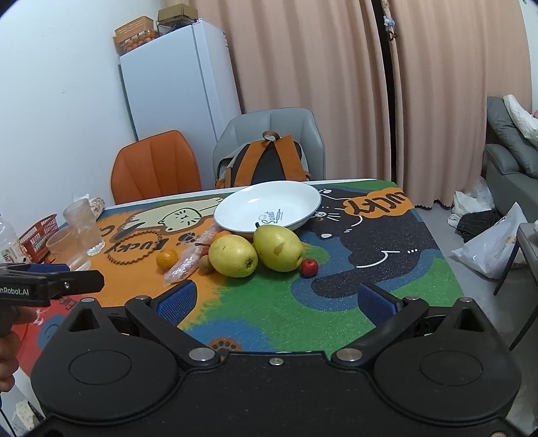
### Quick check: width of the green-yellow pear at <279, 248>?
Around 7 centimeters across.

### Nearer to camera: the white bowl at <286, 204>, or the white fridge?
The closer one is the white bowl.

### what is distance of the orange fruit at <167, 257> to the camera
The depth is 39 centimeters.

